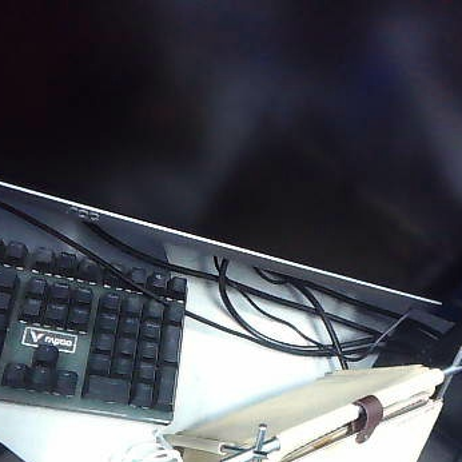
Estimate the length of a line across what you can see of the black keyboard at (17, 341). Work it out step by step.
Physical size ≈ 13.5 cm
Edge pixels: (6, 400), (37, 248)
Size in the image = √((37 − 6)² + (400 − 248)²) = 155 px
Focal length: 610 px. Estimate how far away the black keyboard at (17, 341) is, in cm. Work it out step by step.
Depth = focal length × physical size / size in the image = 610 × 13.5 / 155 = 53.1 cm
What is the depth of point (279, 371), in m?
0.61
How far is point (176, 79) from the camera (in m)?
0.36
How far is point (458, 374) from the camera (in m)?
0.54
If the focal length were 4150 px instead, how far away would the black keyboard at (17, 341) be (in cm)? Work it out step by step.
Depth = focal length × physical size / size in the image = 4150 × 13.5 / 155 = 361.5 cm
